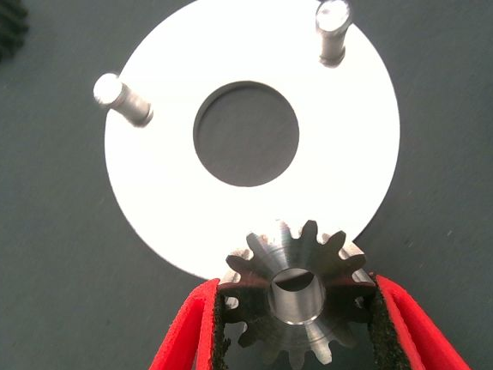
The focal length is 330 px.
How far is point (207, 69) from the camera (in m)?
0.151
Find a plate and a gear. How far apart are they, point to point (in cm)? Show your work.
Plate: pixel (160, 215), depth: about 15.0 cm
Gear: pixel (296, 291), depth: about 9.9 cm
Gap across the image: about 6.1 cm
Depth gap = 15.0 - 9.9 = 5.1 cm
Total distance = sqrt(gap across the image^2 + depth gap^2) = sqrt(6.1^2 + 5.1^2) = 8.0 cm
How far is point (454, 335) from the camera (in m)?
0.144
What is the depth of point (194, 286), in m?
0.154
